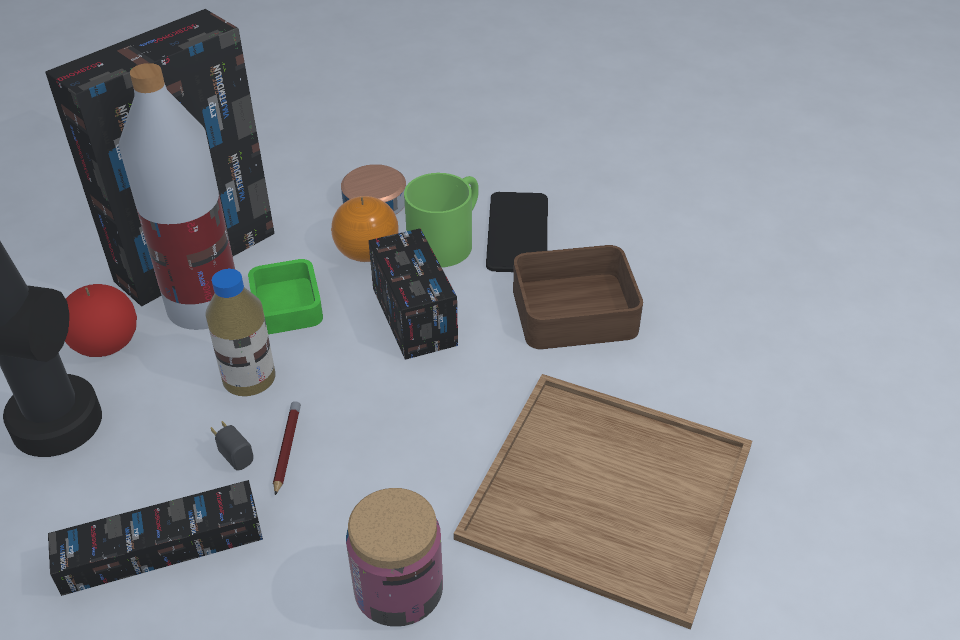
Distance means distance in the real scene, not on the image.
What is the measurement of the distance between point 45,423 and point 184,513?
20.0 centimetres

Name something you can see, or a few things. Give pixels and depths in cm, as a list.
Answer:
- mug (443, 225): 122.7 cm
- phone (515, 228): 131.5 cm

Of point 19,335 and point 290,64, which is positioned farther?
point 290,64

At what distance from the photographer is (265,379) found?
3.658 feet

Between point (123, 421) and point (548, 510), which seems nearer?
point (548, 510)

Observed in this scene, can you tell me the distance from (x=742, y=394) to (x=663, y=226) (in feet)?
0.975

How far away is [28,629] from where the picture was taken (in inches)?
35.99

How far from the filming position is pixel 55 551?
36.58 inches

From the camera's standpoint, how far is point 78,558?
92.4 cm

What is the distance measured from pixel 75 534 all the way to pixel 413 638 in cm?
32.5

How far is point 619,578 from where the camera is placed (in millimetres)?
948

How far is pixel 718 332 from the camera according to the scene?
1.189 m

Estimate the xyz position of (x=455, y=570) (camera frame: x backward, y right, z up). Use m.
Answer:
(-0.958, -0.023, -0.233)

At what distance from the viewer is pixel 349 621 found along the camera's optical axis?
3.018 ft

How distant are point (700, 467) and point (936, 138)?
2.424 ft

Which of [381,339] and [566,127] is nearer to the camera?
[381,339]

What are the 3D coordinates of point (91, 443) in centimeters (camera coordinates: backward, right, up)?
(-106.9, -40.4, -12.8)

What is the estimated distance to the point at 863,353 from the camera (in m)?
1.164
